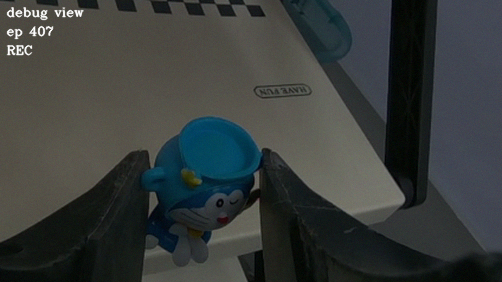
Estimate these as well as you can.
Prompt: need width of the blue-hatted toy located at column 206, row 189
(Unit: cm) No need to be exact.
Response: 3 centimetres or so.

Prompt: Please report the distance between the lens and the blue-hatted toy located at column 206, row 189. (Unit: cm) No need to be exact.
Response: It's roughly 12 centimetres from the lens.

